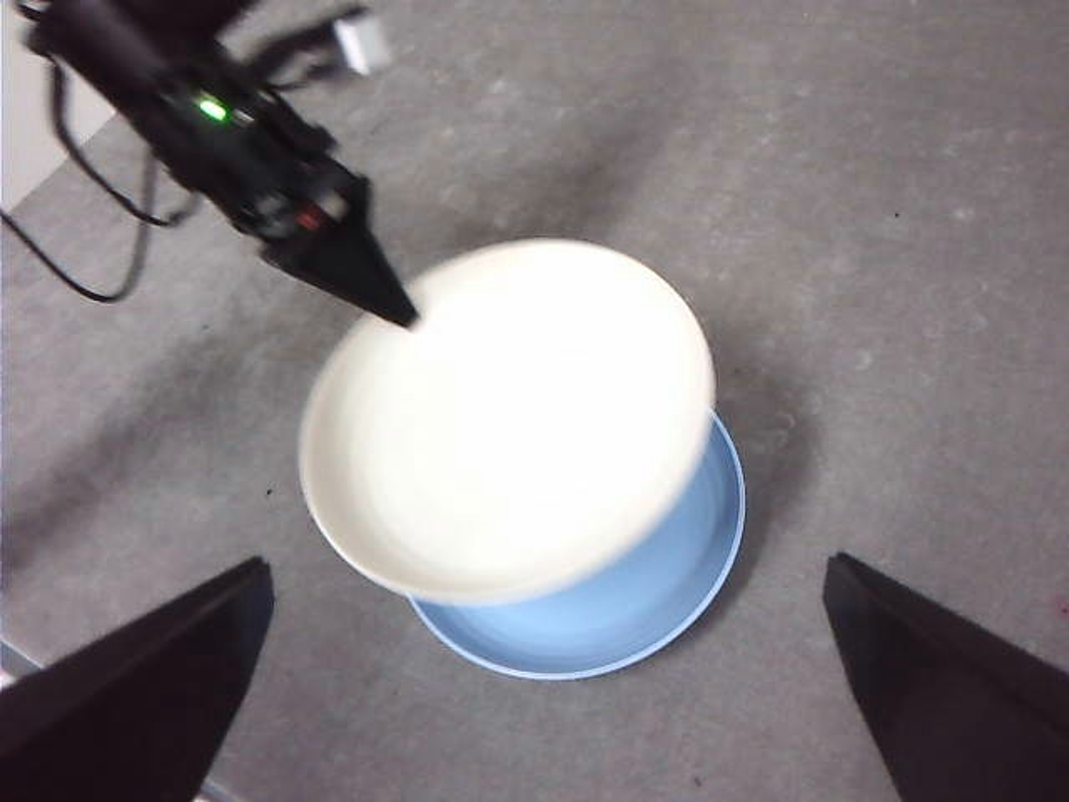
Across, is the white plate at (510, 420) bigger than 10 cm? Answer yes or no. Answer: yes
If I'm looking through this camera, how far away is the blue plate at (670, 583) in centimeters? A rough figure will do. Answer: 40 cm
